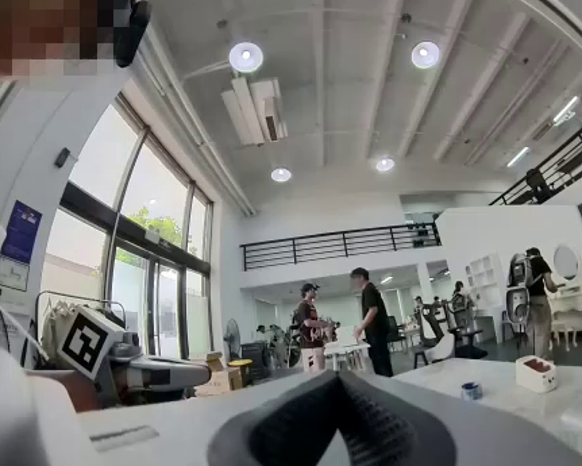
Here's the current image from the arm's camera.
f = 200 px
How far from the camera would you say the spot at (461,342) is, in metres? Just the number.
2.858

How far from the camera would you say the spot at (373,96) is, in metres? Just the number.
4.723

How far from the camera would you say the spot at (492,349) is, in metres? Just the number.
2.207

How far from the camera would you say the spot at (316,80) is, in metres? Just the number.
4.309

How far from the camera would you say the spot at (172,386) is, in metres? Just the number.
0.207

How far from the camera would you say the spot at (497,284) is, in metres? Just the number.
2.785

